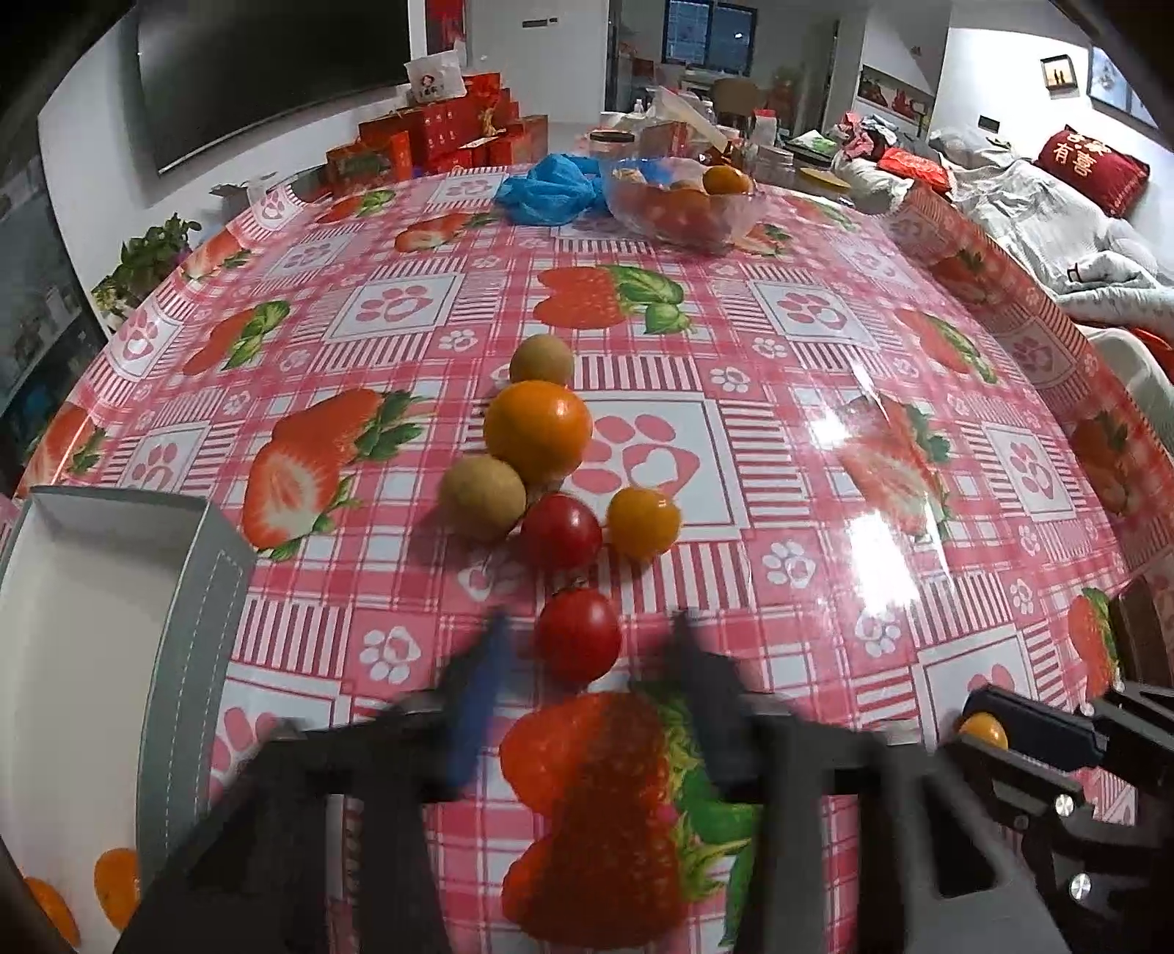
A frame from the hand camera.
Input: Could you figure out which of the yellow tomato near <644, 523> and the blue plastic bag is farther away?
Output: The blue plastic bag.
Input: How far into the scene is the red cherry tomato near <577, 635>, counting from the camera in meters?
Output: 0.111 m.
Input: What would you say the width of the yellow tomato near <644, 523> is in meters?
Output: 0.024 m.
